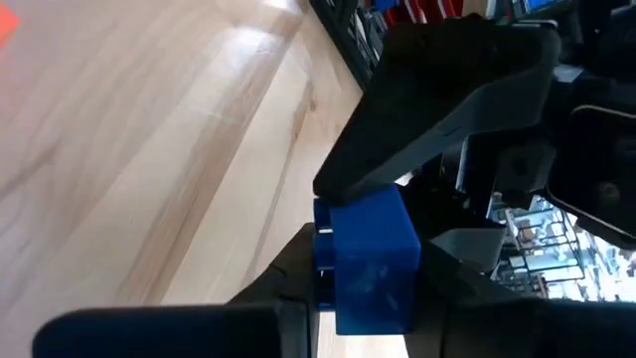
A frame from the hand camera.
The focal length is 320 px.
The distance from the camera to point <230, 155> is two hundred millimetres.
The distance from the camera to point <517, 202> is one hundred forty-eight millimetres.
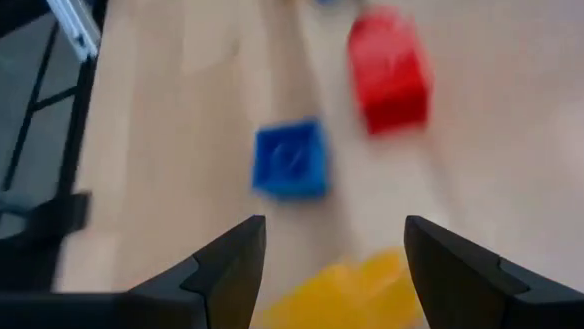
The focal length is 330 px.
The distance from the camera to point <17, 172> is two hundred sixty-three millimetres.
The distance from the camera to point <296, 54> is two hundred six millimetres.
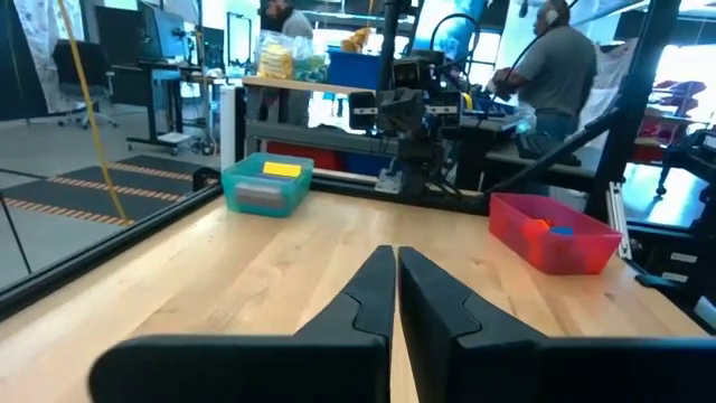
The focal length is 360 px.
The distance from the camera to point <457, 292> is seventy-five millimetres.
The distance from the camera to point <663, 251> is seven hundred eight millimetres.
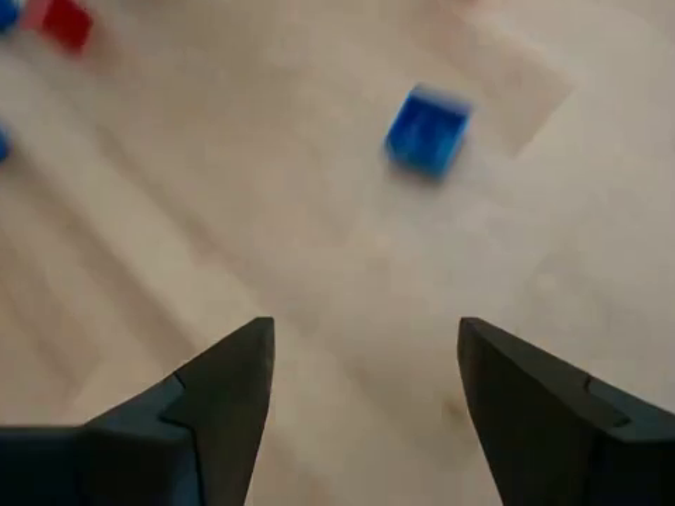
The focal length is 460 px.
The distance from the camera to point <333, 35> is two hundred sixty-eight millimetres.
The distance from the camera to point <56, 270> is two hundred seventy-seven millimetres.
